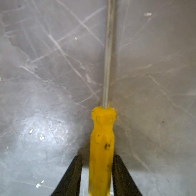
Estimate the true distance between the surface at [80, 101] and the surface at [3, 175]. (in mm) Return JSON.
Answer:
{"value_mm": 97}
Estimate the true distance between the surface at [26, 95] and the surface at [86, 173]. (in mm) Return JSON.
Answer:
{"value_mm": 79}
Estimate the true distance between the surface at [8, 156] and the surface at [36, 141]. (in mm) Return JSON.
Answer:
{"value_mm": 30}
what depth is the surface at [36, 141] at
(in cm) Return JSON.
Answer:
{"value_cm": 9}
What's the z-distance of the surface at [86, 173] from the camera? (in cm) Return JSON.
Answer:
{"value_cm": 10}
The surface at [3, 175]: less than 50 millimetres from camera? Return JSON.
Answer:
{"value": false}
